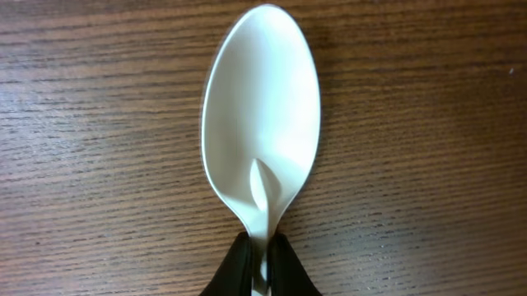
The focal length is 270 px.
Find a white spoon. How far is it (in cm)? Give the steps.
Pixel: (260, 120)
Edges: (202, 149), (315, 149)
Size in pixels = 315 − 202 = 113 px
Real size ≈ 3.8 cm
Distance = focal length × real size / size in pixels = 270 × 3.8 / 113 = 9.1 cm
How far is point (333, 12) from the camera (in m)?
0.086
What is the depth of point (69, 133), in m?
0.091
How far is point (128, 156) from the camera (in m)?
0.093
